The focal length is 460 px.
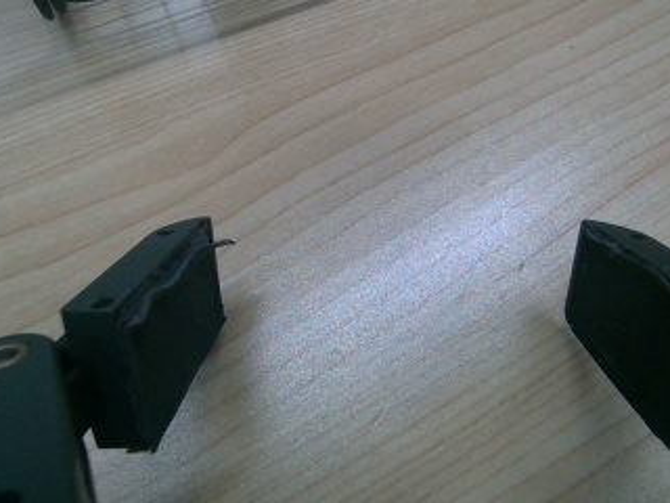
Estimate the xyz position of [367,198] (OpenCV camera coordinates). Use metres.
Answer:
(0.009, -0.014, 0.122)

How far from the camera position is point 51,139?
0.445 ft

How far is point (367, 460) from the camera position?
94 mm

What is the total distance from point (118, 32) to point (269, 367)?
0.125 m

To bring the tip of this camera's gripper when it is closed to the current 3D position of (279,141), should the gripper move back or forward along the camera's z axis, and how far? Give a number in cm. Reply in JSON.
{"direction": "forward", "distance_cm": 2.1}

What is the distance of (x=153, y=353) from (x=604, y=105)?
0.140m

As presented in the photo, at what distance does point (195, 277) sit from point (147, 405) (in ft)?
0.075

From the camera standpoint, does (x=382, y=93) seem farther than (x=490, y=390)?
Yes

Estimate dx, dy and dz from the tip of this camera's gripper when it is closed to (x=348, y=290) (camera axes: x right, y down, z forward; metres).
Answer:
(-0.014, 0.007, 0.000)

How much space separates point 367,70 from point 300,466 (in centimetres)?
11.4

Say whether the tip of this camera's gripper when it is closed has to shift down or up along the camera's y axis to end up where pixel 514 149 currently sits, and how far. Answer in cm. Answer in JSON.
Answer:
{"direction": "up", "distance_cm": 3.1}

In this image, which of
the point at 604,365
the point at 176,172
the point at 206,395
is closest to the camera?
the point at 604,365

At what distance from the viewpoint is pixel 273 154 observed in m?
0.130

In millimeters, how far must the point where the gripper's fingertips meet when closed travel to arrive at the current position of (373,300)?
13

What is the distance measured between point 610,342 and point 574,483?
33 mm

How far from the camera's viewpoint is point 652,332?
68 mm

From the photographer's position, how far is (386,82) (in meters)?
0.140

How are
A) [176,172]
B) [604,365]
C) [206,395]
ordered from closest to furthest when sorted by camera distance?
[604,365] → [206,395] → [176,172]

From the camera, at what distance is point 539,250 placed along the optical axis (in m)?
0.112

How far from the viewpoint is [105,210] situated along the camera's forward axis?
0.124 m

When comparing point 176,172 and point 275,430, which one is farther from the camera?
point 176,172

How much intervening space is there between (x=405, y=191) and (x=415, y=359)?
4.5cm

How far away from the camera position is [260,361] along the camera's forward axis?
0.342 ft

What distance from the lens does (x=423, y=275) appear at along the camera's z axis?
111 mm

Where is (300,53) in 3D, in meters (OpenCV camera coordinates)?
(-0.011, -0.064, 0.147)

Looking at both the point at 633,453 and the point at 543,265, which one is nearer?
the point at 633,453

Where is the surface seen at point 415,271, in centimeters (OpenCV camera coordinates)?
(2.0, 0.5, 11.2)
